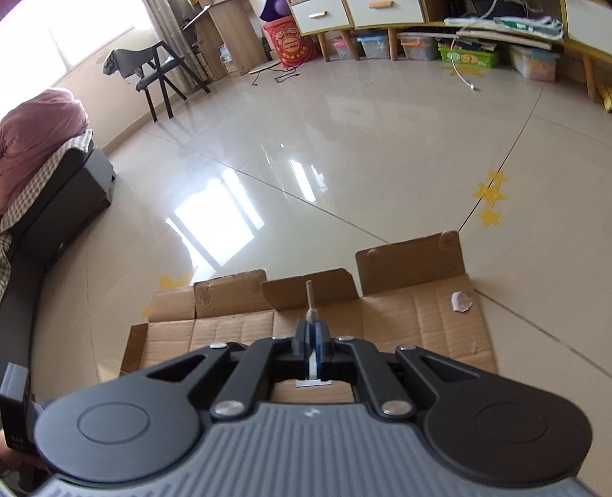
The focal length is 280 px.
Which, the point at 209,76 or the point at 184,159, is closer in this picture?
the point at 184,159

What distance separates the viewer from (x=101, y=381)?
432 mm

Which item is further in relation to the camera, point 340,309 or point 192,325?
point 192,325

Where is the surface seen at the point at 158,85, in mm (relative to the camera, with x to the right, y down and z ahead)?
(-1547, -1672, 2118)

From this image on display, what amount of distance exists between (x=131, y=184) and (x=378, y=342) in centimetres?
130.1

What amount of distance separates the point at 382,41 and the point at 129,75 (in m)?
2.018

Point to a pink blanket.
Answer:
(34, 134)

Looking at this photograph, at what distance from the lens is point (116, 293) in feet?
1.966

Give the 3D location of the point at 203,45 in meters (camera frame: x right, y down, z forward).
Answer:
(-1.086, -2.045, 2.048)

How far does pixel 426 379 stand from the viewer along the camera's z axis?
2.59 inches

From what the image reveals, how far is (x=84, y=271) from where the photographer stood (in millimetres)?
755

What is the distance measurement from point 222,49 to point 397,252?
242.1 cm

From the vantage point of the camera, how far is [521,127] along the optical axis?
50.9cm

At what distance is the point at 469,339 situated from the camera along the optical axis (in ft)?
0.961

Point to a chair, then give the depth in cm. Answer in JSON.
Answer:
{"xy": [161, 73], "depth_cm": 163.1}

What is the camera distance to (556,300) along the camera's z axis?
0.275 metres

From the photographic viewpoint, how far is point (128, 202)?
956 millimetres

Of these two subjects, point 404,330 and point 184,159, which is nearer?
point 404,330

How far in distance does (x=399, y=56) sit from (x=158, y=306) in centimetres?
135.1
